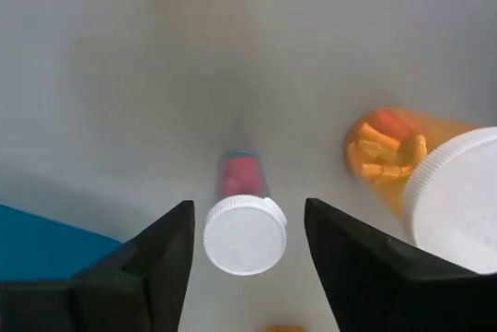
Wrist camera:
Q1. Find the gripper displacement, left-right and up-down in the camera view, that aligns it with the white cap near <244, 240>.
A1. Left by 0.5cm, then down by 0.2cm

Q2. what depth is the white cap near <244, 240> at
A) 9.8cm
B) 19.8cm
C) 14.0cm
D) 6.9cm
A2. A

